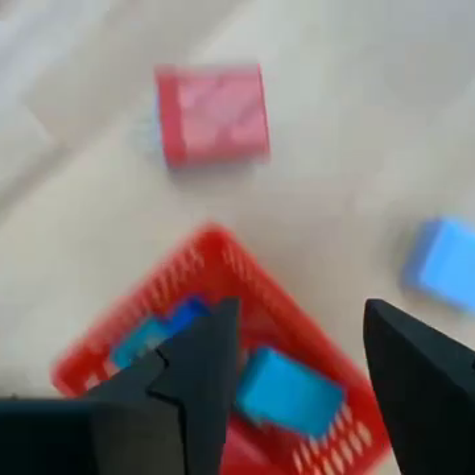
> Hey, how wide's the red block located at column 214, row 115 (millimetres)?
My estimate is 55 millimetres.
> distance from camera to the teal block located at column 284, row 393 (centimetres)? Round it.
It's about 24 centimetres away.
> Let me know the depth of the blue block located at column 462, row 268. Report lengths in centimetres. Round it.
About 26 centimetres.
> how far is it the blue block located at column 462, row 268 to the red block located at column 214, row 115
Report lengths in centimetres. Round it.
About 17 centimetres, straight-line.
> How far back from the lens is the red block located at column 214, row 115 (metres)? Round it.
Approximately 0.22 metres.
